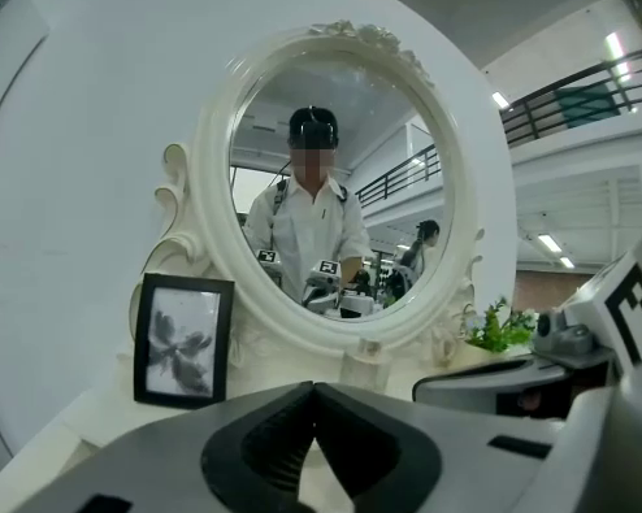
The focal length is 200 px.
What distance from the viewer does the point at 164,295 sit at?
0.190m

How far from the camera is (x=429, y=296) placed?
0.344m

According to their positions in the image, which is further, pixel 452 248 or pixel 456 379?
pixel 452 248

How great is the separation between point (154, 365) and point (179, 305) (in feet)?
0.258

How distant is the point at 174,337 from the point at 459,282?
0.497m

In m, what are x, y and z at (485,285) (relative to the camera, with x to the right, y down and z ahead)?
(0.440, 0.064, 0.436)

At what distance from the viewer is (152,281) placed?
0.187 meters

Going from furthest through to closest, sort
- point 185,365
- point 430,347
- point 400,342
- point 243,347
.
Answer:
point 430,347 → point 400,342 → point 243,347 → point 185,365

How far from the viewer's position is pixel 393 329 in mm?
303

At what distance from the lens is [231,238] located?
23.8cm

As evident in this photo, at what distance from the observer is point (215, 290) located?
8.28 inches

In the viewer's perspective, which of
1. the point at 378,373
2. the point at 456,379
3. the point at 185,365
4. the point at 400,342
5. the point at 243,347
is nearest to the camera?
the point at 456,379

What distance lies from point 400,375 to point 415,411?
0.326 meters

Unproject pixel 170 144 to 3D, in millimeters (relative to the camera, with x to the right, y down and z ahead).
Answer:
(-202, -161, 214)

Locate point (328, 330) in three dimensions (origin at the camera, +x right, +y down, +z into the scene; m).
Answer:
(0.011, 0.106, 0.267)

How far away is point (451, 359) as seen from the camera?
13.09 inches

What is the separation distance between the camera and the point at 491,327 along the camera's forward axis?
0.296 metres

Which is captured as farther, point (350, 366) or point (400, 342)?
point (400, 342)

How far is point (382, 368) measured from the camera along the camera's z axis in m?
0.213

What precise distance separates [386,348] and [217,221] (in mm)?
321

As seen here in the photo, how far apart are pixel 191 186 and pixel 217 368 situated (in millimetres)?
231

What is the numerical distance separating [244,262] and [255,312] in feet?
0.216
